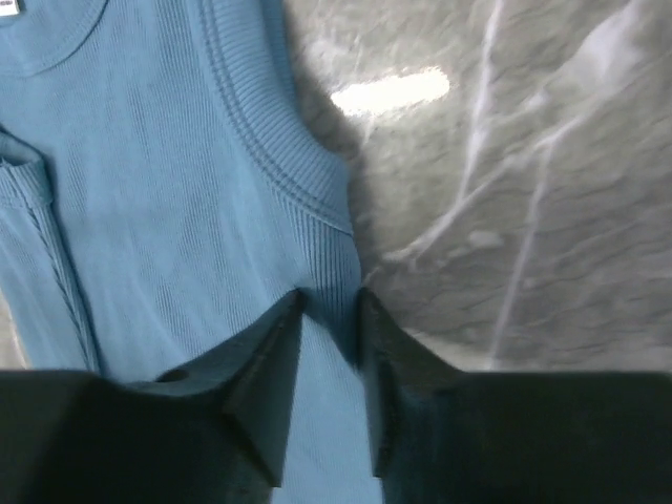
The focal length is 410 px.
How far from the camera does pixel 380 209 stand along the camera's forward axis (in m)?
0.14

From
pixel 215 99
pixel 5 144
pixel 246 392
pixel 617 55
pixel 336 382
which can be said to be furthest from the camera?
pixel 5 144

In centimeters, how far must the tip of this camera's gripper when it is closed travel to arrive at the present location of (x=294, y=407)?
6.6

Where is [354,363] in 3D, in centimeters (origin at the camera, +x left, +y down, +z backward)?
(-0.4, 4.5, -16.2)

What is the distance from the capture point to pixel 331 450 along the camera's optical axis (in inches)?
7.35

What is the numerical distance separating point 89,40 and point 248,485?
175mm

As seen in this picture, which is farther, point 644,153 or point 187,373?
point 644,153

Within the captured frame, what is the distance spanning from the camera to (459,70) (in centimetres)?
11.2

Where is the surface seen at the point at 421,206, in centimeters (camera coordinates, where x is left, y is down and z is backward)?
(-2.4, -1.4, -13.0)

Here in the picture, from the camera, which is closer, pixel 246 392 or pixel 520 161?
pixel 246 392

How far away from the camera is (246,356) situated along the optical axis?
0.09 metres

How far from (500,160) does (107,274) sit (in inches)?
7.87

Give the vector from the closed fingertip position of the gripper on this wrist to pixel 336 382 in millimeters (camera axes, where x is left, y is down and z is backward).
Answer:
(-2, 36, -20)

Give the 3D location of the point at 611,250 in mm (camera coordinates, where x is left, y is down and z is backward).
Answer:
(-73, 0, -112)

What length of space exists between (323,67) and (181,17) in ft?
0.19

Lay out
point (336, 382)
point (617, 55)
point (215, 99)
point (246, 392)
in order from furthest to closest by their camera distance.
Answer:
1. point (336, 382)
2. point (215, 99)
3. point (617, 55)
4. point (246, 392)

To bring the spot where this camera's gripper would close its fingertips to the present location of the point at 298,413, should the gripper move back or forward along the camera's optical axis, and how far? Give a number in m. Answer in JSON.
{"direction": "forward", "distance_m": 0.036}

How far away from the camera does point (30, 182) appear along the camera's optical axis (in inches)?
7.76

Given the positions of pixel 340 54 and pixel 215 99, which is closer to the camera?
pixel 340 54

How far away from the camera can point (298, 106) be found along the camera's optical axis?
13.6cm

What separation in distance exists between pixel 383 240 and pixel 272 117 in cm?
5.5

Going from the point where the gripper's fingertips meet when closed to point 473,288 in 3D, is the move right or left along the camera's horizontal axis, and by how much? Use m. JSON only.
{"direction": "right", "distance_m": 0.047}

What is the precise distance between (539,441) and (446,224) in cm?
10.2

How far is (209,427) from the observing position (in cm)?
5.2

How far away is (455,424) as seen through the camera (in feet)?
0.11

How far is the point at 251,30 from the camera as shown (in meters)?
0.13

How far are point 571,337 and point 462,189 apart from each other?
56 millimetres
